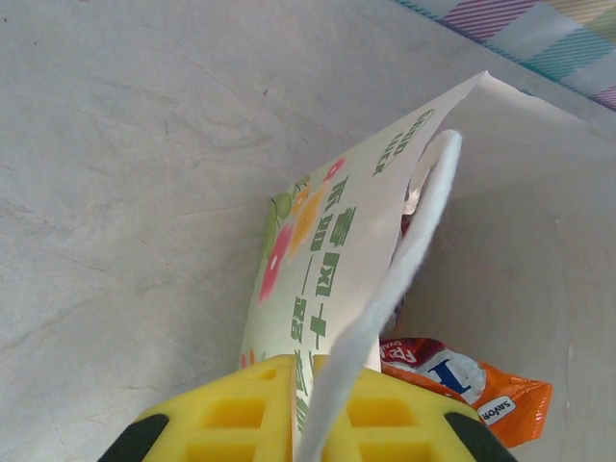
[request] Let me know the depth of the bag wall seen at (322, 261). (in inches) Reply in plain English.
[reply] Depth: 5.6 in.
[request] I want to know how far the bag wall seen at (322, 261) is from the orange packet seen at (486, 390). (in inches) Reply in plain English.
[reply] approx 4.6 in
[request] What's the difference between how far the point at (574, 229) is and how far the orange packet seen at (486, 390) is from the camera (inches)? Reply in plain English.
[reply] Just about 1.4 in.
